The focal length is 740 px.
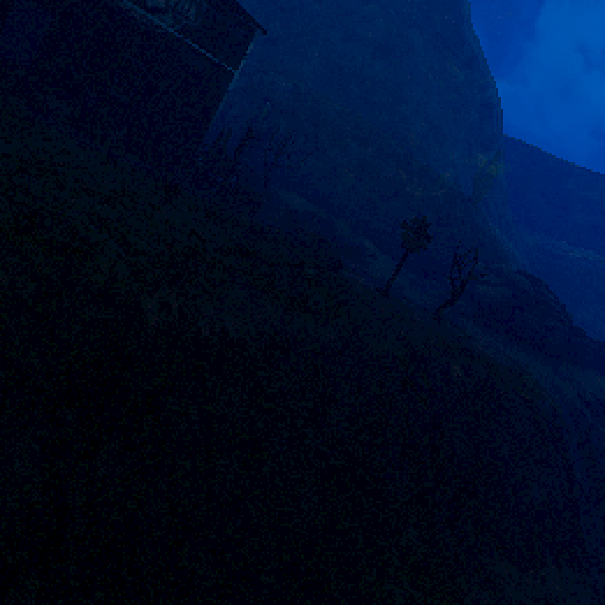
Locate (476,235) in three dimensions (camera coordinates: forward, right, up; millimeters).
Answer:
(50559, 12164, 4676)

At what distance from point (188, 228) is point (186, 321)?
5.11 metres

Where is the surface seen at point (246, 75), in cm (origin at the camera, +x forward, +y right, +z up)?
(5389, -371, 1612)

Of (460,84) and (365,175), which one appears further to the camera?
(460,84)

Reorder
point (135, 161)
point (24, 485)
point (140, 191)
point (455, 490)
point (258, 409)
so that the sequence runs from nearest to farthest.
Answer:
1. point (24, 485)
2. point (258, 409)
3. point (455, 490)
4. point (140, 191)
5. point (135, 161)

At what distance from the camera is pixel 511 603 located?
1888 cm

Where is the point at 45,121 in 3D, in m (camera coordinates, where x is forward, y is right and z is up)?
(24.17, -7.87, 5.61)

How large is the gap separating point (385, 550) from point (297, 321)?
6722 millimetres

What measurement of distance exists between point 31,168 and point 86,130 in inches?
358

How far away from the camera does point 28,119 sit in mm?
23286

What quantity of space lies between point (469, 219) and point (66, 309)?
3802 cm

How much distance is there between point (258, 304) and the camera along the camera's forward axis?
20.5 meters

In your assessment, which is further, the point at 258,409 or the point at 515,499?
the point at 515,499

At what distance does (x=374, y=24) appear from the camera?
62399 millimetres

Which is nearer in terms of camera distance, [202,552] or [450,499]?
[202,552]

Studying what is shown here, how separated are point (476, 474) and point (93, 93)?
64.4 ft

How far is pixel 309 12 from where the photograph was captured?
61916mm

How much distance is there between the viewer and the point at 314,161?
1897 inches

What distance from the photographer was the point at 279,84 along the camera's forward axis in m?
51.7

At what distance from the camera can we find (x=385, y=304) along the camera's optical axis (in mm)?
26076

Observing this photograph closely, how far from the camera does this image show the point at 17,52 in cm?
3564

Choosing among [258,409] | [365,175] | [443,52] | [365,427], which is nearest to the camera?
[258,409]

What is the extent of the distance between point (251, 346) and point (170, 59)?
1695cm
